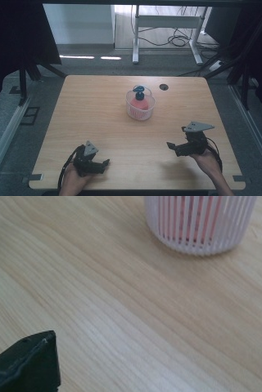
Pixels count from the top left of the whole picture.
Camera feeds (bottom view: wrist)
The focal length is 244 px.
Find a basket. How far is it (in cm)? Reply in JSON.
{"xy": [202, 217], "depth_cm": 21.4}
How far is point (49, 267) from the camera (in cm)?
25.7
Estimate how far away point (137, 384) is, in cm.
18.4
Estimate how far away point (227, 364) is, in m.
0.191
